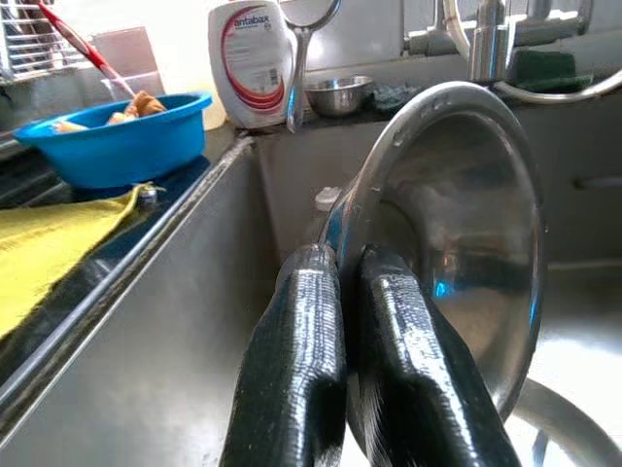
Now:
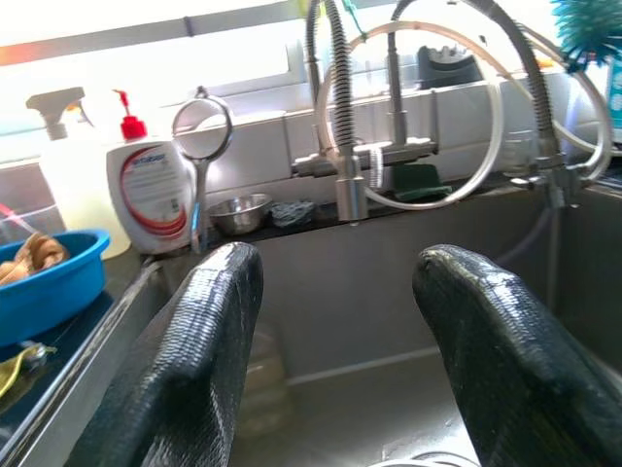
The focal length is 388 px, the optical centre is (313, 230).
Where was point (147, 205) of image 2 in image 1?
[246, 74]
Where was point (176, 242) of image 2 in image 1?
[271, 118]
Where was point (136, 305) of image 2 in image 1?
[233, 171]
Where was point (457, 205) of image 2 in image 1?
[593, 103]
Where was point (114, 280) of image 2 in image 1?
[211, 146]
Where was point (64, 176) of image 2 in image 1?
[167, 38]
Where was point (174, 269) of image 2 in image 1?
[267, 147]
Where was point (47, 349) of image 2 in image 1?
[157, 188]
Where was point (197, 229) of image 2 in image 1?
[294, 107]
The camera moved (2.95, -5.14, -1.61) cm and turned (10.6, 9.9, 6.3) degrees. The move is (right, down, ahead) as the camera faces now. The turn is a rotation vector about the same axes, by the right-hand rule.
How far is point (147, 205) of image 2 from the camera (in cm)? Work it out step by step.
Match in image 1: (246, 74)
Lens distortion: small
Corrected for the turn = (246, 74) rotated by (-10.6, -9.9, -6.3) degrees = (167, 159)
Shift in y = 159 - 205 = -46 px
Pixels from centre = 159 - 230 = -71 px
Depth = (focal length × move down - pixels from centre × move ahead) / shift = (388 × (-5.14) - (-71) × (-1.61)) / (-46) = (-1994.32 - 114.31) / (-46) = -2108.63 / (-46) = 45.8 cm
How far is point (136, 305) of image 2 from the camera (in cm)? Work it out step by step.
Match in image 1: (233, 171)
Lens distortion: small
Corrected for the turn = (233, 171) rotated by (-10.6, -9.9, -6.3) degrees = (158, 255)
Shift in y = 255 - 305 = -50 px
Pixels from centre = 255 - 230 = 25 px
Depth = (focal length × move down - pixels from centre × move ahead) / shift = (388 × (-5.14) - 25 × (-1.61)) / (-50) = (-1994.32 - (-40.25)) / (-50) = -1954.07 / (-50) = 39.1 cm
